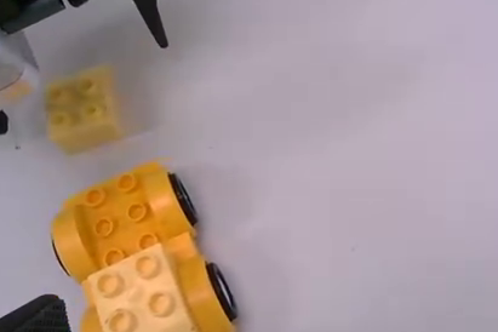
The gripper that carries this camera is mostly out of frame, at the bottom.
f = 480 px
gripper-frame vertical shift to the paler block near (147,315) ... down: 62 mm
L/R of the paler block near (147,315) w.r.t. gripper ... left
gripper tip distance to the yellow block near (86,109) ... 193 mm
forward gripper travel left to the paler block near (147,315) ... 62 mm
